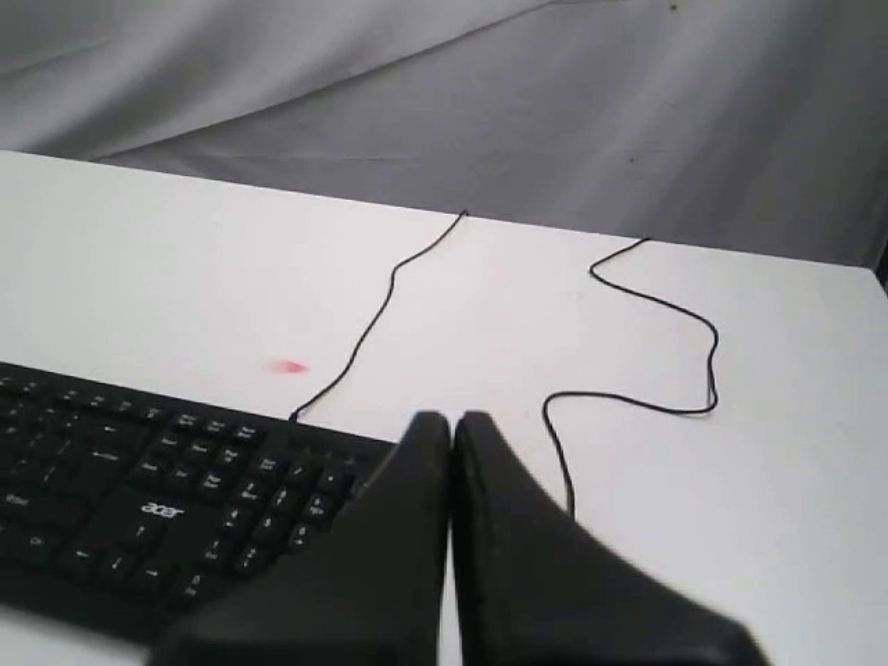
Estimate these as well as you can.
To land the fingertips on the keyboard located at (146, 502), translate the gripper 156 mm to the left, 151 mm down and 206 mm forward.
